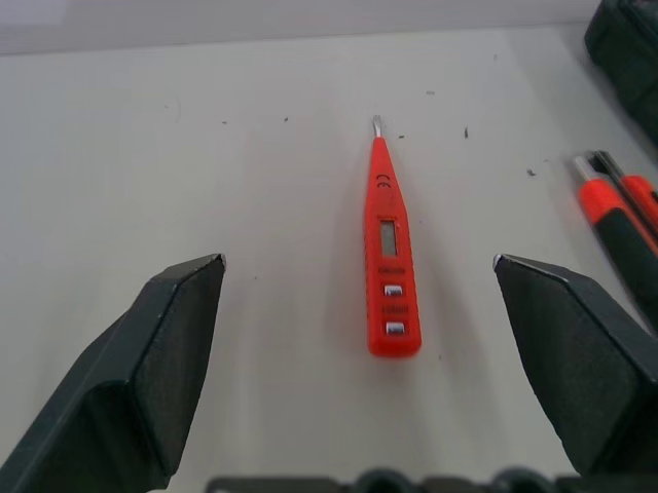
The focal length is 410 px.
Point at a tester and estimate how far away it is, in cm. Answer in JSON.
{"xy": [390, 263], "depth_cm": 14.4}
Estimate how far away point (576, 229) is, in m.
0.175
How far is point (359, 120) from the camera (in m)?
0.205
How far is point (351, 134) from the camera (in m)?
0.199
